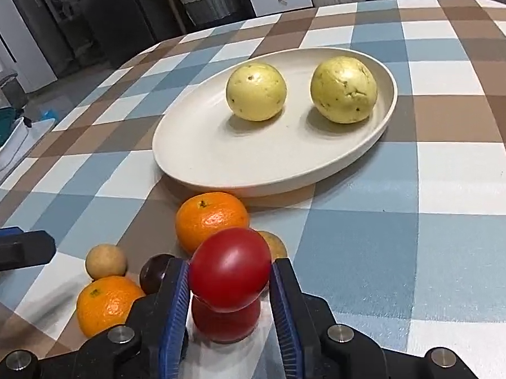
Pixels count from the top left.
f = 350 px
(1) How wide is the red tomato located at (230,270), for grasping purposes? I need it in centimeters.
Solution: My estimate is 2.6 cm.
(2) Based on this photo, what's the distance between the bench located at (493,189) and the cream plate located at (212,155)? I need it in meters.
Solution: They're about 0.207 m apart.
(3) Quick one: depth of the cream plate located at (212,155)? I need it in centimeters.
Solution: 27.6 cm, roughly.
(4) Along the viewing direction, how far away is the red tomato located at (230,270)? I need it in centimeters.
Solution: About 11.1 cm from the camera.
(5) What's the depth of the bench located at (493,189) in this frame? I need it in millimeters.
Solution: Roughly 159 mm.
